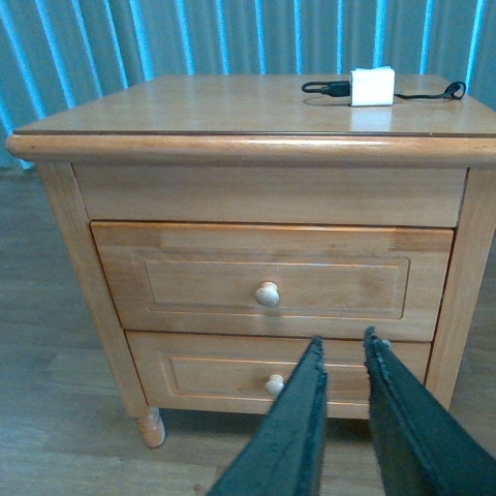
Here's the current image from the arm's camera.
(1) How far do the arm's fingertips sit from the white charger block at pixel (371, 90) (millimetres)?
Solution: 413
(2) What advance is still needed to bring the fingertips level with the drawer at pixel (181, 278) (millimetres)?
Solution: 298
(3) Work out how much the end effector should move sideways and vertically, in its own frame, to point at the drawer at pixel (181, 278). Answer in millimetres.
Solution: left: 142; down: 179
